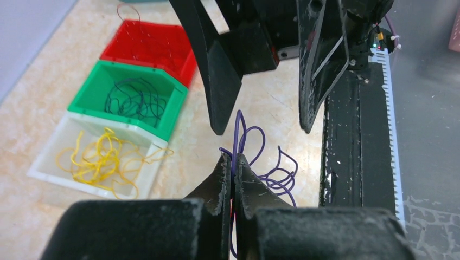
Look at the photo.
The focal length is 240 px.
Query: Looking at this photo directly, which side of the picture is the white plastic bin at (x=75, y=123) on, right or left?
Result: left
Query: The white plastic bin at (x=75, y=123) should sit in the middle of the final image. Adding canvas is not allowed, only trimming: which side, right or left?
Result: right
